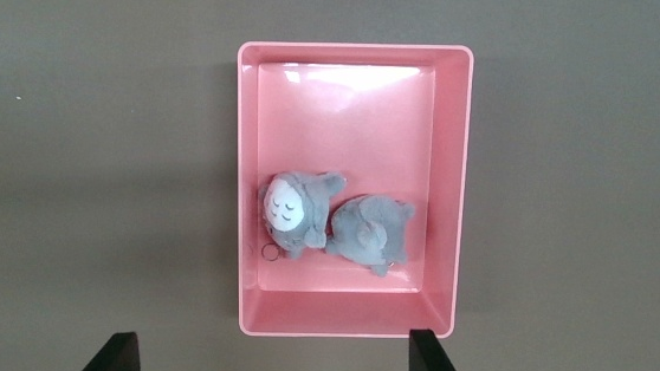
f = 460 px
Does reaching the pink bin at pixel x=376, y=114 mean moving the hand left or right?
[A] left [B] right
-> B
Does reaching the plush toy at pixel x=368, y=226 mean moving the hand left or right?
[A] right [B] left
-> A
My hand camera: how far up or down to the pink bin at pixel x=376, y=114 from my aim?
[A] up by 8 centimeters [B] down by 8 centimeters
-> A
